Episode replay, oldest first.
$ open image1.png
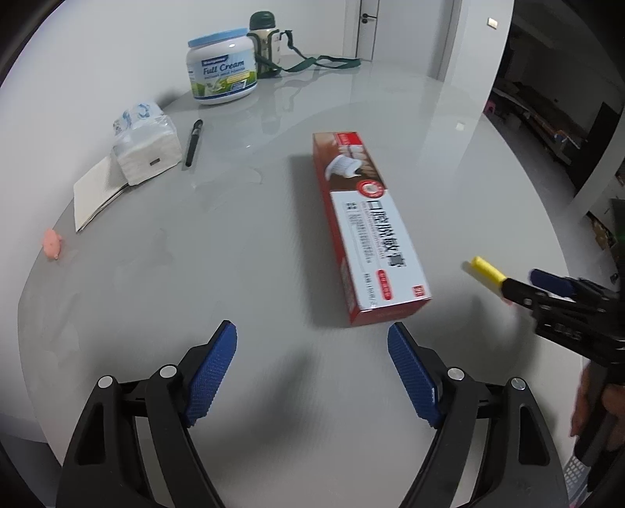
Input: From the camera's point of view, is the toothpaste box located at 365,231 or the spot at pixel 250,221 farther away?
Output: the spot at pixel 250,221
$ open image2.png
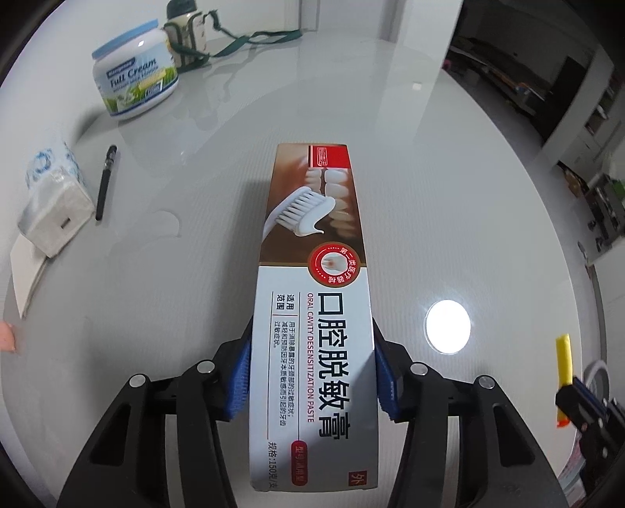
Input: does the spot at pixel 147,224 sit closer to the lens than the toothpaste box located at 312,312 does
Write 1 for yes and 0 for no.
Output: 0
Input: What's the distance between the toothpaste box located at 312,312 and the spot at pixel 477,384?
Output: 7.3 cm
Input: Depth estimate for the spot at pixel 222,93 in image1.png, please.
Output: 35.6 cm
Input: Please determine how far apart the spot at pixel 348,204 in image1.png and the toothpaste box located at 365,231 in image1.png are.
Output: 2.8 cm
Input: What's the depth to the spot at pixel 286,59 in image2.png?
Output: 34.5 cm
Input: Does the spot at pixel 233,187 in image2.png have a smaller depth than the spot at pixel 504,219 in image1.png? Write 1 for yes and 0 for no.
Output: 1
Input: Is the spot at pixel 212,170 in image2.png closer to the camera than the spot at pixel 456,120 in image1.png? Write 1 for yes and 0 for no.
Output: 1
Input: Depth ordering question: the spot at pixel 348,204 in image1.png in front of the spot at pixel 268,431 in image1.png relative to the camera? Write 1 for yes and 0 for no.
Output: 0
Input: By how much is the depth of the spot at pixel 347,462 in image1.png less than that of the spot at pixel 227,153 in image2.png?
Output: 9.4 cm
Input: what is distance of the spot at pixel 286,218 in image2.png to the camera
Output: 12.5 cm
